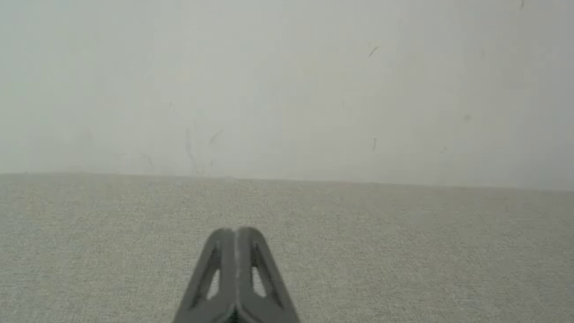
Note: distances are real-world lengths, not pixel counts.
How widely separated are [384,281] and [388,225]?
8.5 centimetres

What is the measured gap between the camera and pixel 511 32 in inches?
23.31

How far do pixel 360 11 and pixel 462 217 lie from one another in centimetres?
28.5

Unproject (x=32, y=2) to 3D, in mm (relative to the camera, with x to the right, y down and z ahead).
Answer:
(-305, -192, 506)

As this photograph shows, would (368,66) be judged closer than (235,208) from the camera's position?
No

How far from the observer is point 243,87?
0.584m

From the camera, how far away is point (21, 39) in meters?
0.524

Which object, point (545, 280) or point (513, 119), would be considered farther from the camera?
point (513, 119)

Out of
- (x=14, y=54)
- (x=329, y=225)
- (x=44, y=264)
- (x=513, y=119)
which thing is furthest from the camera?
(x=513, y=119)

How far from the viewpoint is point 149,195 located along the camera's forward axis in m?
0.424

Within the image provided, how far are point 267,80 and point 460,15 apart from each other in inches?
10.06

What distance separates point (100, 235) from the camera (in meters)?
0.349

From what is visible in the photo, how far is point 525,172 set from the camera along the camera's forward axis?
2.279 ft

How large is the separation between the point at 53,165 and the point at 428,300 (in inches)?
21.04

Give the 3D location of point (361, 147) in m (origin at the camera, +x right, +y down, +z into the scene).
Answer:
(0.106, -0.020, 0.642)

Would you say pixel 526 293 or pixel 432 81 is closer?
pixel 526 293

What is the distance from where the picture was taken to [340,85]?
1.961ft

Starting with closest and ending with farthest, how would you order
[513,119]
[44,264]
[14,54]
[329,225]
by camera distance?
[44,264] → [329,225] → [14,54] → [513,119]

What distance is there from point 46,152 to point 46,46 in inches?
5.98

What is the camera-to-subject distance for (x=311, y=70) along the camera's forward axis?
584 mm

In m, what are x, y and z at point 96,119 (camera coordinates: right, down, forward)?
(-0.260, -0.057, 0.582)

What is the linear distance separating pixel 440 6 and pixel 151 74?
1.229 ft

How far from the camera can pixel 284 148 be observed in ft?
2.066
